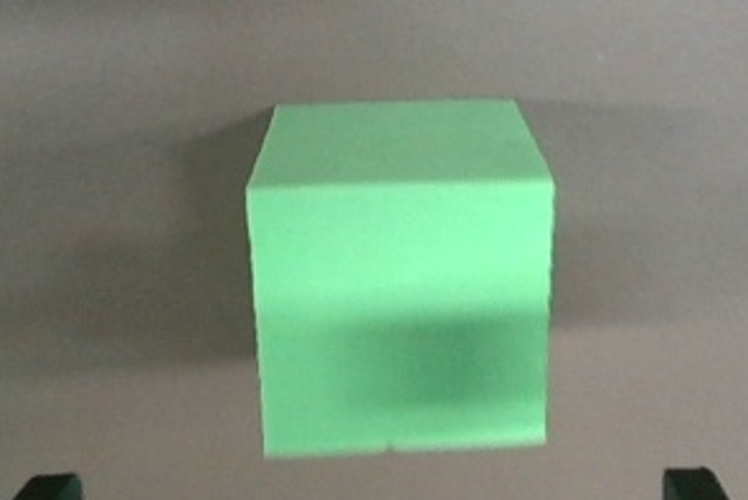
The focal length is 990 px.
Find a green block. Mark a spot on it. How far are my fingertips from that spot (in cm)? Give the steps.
Where the fingertips would meet: pixel (377, 483), depth ≈ 16.4 cm
Green block: pixel (399, 277), depth ≈ 18.5 cm
Ahead = object depth - fingertip depth = 18.5 - 16.4 = 2.1 cm
Right of the fingertips ≈ 0.3 cm
Down from the fingertips ≈ -3.1 cm
Distance = √(ahead² + right² + down²) = √(2.1² + 0.3² + (-3.1)²) = 3.8 cm
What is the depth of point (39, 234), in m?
0.245
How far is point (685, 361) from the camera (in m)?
0.268
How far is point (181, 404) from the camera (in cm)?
26.3
